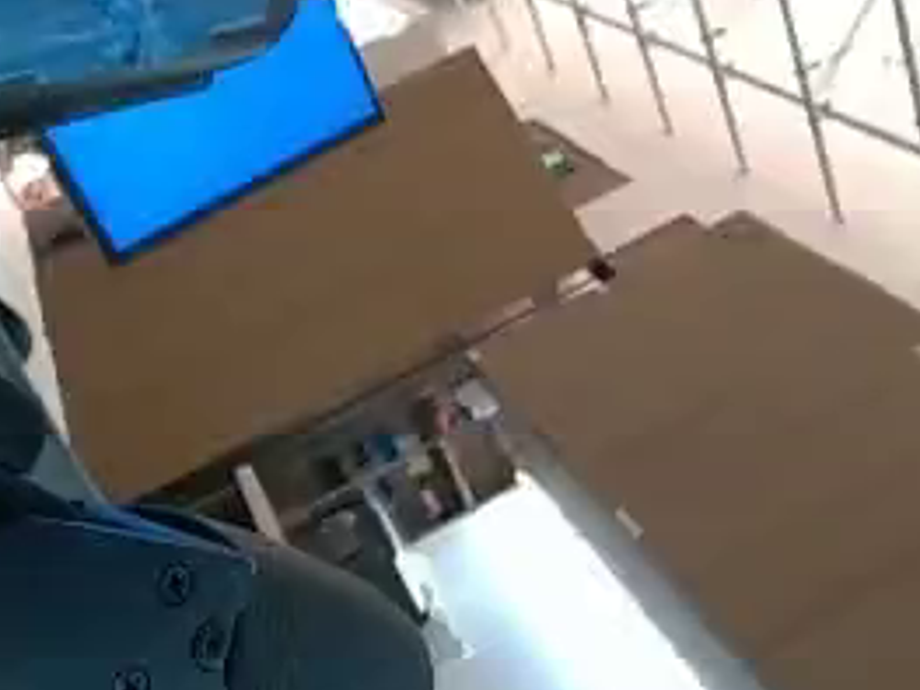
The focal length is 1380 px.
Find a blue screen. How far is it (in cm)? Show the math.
Position in the image: (222, 127)
Endpoints: (78, 199), (359, 56)
Size in the image = sqrt((359 - 78)**2 + (199 - 56)**2) = 315 px
Actual size ~ 34.5 cm
Depth = focal length * actual size / size in the image = 1380 * 34.5 / 315 = 151.1 cm
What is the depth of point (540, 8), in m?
5.580
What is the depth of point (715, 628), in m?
2.611
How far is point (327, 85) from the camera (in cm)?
151.7
